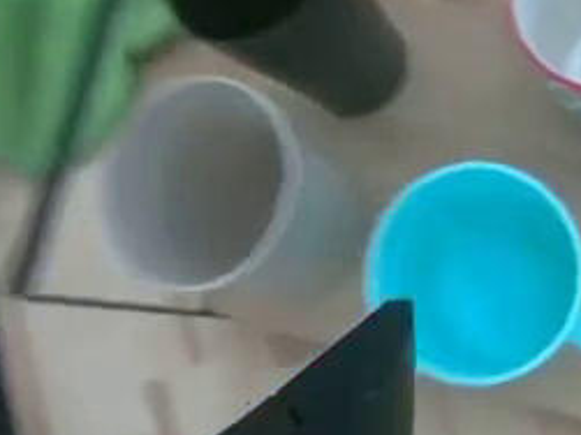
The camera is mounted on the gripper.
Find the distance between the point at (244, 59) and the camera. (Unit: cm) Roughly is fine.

Roughly 31 cm

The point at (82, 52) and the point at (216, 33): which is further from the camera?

The point at (82, 52)

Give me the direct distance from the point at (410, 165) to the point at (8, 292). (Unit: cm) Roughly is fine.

Roughly 31 cm

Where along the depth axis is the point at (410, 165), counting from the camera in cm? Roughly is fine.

Roughly 40 cm

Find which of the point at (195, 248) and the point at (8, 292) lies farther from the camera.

The point at (8, 292)

